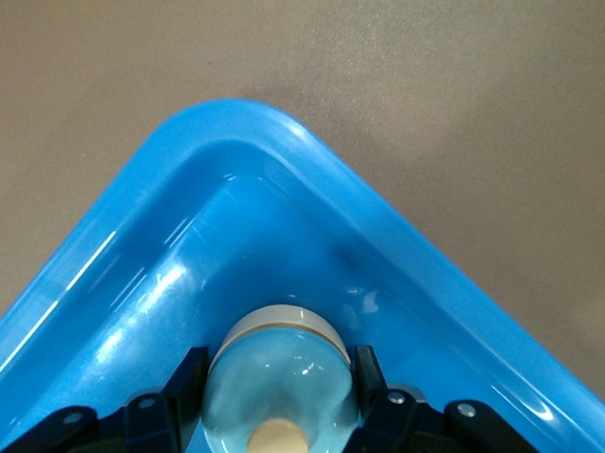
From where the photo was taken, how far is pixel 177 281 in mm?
146

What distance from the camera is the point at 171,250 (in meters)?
0.143

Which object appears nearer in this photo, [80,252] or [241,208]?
[80,252]

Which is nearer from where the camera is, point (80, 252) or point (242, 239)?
point (80, 252)

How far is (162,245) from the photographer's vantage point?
13.6 cm

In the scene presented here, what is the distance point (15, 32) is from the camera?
0.138 m

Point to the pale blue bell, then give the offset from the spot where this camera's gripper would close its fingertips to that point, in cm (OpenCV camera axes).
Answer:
[284,387], offset (0.4, -0.7, -4.4)

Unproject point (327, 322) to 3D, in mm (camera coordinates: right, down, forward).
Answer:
(9, 38, 148)

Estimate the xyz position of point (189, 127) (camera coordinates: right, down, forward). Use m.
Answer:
(-0.033, -0.029, 0.104)

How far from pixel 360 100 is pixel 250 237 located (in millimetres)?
69

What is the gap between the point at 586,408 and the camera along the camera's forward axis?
120 millimetres

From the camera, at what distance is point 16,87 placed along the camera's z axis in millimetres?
141

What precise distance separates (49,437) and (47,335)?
1.27 inches

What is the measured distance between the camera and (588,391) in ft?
0.395

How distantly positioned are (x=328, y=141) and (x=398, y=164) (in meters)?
0.029

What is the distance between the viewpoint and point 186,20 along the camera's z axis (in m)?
0.138

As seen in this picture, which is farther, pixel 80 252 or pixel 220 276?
pixel 220 276
